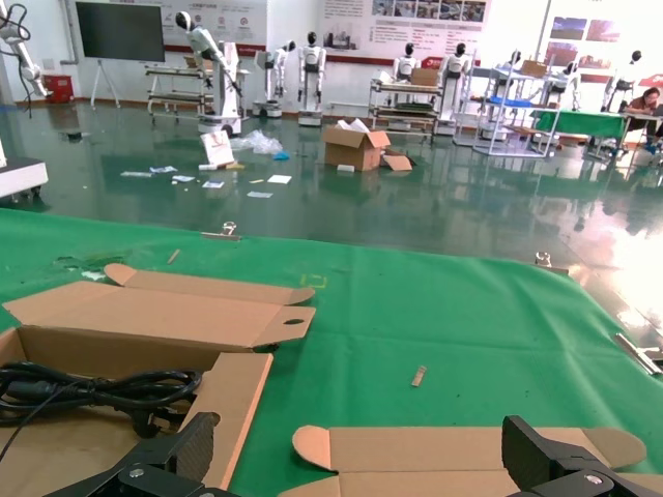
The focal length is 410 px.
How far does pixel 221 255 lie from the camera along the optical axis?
68.9cm

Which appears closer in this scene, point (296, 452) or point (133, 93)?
point (296, 452)

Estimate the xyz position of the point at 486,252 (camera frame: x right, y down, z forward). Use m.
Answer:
(0.964, 0.006, 2.559)

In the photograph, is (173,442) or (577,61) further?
(577,61)

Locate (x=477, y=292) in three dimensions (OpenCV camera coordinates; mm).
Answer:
(220, 63, 621)

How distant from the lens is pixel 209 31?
17.443ft

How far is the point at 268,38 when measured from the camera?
529.6cm

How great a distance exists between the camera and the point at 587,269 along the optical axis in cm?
238.2

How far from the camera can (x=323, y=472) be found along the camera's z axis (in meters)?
0.333

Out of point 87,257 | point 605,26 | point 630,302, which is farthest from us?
point 605,26

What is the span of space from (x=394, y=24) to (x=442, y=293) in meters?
5.487

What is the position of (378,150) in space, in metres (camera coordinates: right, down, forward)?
(0.449, -1.007, 4.066)

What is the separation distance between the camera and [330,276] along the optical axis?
2.107ft

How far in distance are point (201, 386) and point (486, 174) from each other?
13.683 ft

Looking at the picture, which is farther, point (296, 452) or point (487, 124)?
point (487, 124)

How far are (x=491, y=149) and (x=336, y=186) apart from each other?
2389 mm

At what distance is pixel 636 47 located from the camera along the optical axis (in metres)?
4.804

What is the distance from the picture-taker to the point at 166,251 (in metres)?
0.688

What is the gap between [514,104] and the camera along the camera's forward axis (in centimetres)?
448.5

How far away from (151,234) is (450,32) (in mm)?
5477

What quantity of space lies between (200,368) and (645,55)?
6.332m

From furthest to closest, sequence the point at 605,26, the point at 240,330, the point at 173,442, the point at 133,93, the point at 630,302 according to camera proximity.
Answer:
the point at 133,93
the point at 605,26
the point at 630,302
the point at 240,330
the point at 173,442

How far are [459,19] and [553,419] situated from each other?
225.59 inches
